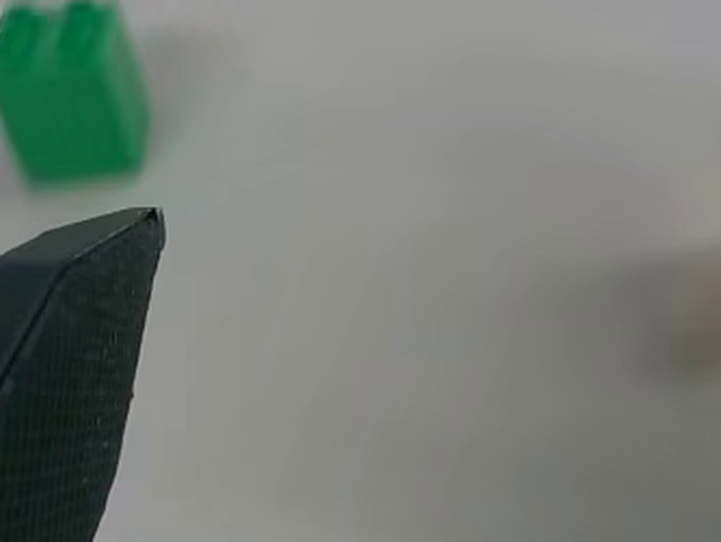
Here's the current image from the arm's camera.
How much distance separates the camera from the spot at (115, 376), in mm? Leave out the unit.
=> 86
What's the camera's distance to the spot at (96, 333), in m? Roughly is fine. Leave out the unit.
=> 0.08
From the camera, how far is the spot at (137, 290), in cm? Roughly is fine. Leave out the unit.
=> 9
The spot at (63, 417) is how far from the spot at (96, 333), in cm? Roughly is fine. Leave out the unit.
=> 1
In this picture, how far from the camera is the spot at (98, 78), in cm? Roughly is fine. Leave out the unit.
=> 21
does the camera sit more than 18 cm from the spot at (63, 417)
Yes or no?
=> no
